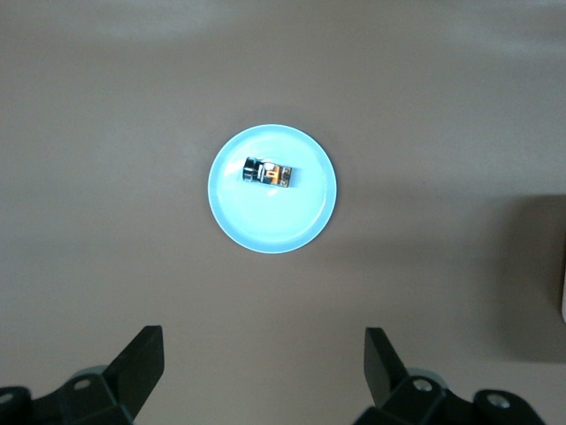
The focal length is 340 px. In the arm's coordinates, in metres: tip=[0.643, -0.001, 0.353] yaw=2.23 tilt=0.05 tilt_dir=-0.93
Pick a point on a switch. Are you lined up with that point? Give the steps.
Switch: at (270, 173)
Spot straight below the gripper: (291, 237)
Offset right in the picture ≈ -0.025 m
Offset up in the picture ≈ 0.094 m
Picture right, in the arm's axes = (cos(yaw), sin(yaw)) = (cos(2.23), sin(2.23)) = (-0.612, 0.790)
Picture up, in the arm's axes = (-sin(yaw), cos(yaw)) = (-0.790, -0.612)
Move = offset right × picture right + offset up × picture up = -0.025 × (-0.612, 0.790) + 0.094 × (-0.790, -0.612) = (-0.059, -0.077) m
Target = tip + move = (0.643, -0.001) + (-0.059, -0.077) = (0.584, -0.078) m
Distance to move = √((-0.059)² + (-0.077)²) = 0.097 m
Lined up (within 0.02 m)? 0.097 ≥ 0.02, so no
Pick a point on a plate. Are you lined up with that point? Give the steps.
Plate: at (273, 220)
Spot straight below the gripper: (291, 237)
Offset right in the picture ≈ -0.025 m
Offset up in the picture ≈ 0.025 m
Picture right, in the arm's axes = (cos(yaw), sin(yaw)) = (cos(2.23), sin(2.23)) = (-0.612, 0.790)
Picture up, in the arm's axes = (-sin(yaw), cos(yaw)) = (-0.790, -0.612)
Move = offset right × picture right + offset up × picture up = -0.025 × (-0.612, 0.790) + 0.025 × (-0.790, -0.612) = (-0.004, -0.035) m
Target = tip + move = (0.643, -0.001) + (-0.004, -0.035) = (0.639, -0.036) m
Distance to move = √((-0.004)² + (-0.035)²) = 0.035 m
Lined up (within 0.02 m)? 0.035 ≥ 0.02, so no
